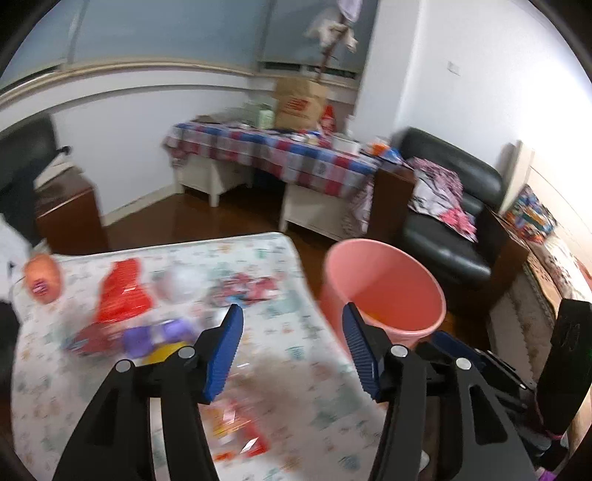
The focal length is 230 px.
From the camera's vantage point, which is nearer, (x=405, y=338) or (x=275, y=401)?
(x=275, y=401)

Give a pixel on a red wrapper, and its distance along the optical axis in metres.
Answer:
[124, 292], 0.228 metres

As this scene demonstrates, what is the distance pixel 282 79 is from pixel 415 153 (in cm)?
98.7

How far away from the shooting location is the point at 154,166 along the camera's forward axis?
4.199 ft

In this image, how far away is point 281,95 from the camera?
1243 mm

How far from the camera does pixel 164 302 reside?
0.287 m

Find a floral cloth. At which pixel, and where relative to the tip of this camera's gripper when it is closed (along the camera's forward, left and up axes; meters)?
(296, 355), offset (0.139, -0.003, -0.098)

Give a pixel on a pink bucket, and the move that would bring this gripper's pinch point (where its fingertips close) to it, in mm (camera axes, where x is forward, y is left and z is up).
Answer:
(385, 281), offset (345, -201, -33)

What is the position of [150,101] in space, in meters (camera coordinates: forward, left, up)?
(0.968, 0.892, 0.928)

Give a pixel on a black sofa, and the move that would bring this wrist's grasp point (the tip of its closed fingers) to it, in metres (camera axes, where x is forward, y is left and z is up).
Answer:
(444, 229), offset (0.856, -0.769, 0.144)

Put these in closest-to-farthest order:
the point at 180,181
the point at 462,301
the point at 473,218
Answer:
the point at 462,301, the point at 473,218, the point at 180,181

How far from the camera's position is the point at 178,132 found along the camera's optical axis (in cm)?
124.3

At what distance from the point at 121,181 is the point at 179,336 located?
139.1 cm

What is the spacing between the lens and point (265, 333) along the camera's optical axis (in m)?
0.288

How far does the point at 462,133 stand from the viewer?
1.131 m

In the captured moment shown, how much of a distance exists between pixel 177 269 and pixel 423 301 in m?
0.431

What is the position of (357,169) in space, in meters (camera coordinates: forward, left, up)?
(0.972, -0.288, 0.373)

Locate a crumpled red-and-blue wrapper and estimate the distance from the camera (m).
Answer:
[244,287], 0.301 m

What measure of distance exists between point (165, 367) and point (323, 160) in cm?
107.2

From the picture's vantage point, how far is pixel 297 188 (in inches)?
46.62

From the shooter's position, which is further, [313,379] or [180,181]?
[180,181]

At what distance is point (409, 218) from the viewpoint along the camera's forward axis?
3.268 ft
